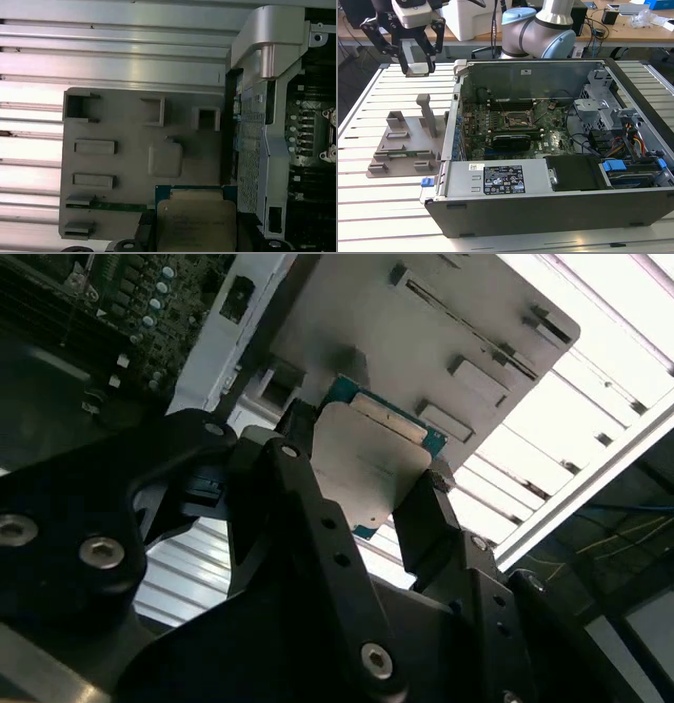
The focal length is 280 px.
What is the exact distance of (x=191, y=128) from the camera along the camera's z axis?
37.5cm

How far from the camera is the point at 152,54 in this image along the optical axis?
1.271ft

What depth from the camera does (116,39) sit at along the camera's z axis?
15.37 inches

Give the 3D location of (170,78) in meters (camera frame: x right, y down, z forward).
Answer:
(0.004, -0.066, 0.386)

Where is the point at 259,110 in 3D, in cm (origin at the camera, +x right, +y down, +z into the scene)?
(8.2, -1.4, 24.8)

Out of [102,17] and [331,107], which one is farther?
[102,17]

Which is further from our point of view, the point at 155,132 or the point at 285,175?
the point at 155,132

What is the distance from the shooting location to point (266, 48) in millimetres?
221

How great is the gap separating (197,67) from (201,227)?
0.890 ft

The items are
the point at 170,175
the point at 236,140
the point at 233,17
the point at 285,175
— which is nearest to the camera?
the point at 285,175

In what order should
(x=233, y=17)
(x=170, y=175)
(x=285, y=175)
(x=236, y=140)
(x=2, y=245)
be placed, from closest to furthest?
(x=285, y=175), (x=170, y=175), (x=236, y=140), (x=233, y=17), (x=2, y=245)

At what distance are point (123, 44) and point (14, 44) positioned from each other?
157mm

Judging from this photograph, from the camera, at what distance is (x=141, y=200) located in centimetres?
38.5

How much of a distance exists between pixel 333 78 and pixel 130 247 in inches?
13.95

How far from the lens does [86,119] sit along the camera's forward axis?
34.9 cm

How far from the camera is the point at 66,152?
388 millimetres

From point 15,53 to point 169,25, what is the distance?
0.223m

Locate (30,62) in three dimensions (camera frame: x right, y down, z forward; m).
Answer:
(-0.194, -0.090, 0.397)

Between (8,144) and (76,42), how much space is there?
0.172 meters

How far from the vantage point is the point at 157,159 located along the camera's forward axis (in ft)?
0.800

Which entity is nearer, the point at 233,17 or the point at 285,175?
the point at 285,175

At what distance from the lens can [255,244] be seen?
118 mm

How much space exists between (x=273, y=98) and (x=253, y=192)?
0.292ft
